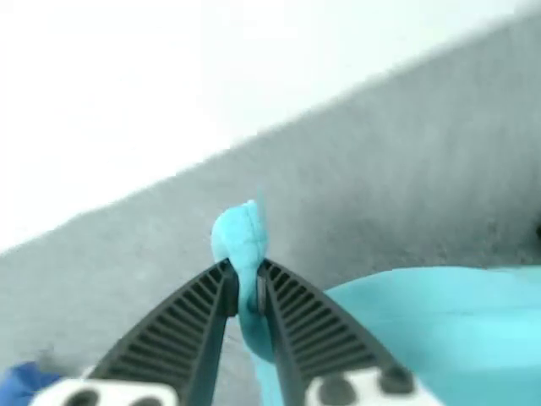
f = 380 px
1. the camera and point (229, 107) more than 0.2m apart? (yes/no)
yes
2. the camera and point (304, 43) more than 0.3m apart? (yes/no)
yes
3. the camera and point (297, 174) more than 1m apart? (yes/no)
no
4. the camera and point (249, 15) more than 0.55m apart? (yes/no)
no
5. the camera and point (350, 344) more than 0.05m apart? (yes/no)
yes
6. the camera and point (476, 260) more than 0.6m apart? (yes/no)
no
